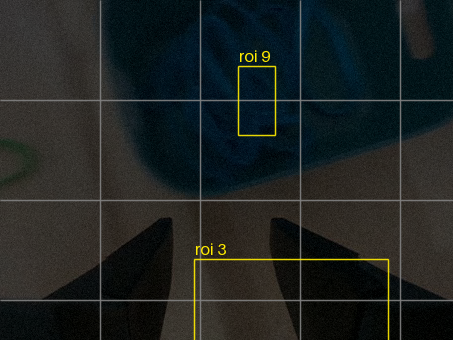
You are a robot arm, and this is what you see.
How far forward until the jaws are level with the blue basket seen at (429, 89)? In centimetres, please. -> 6.6
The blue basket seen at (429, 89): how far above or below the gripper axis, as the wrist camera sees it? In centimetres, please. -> 4.4 up
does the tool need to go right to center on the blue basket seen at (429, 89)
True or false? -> True.
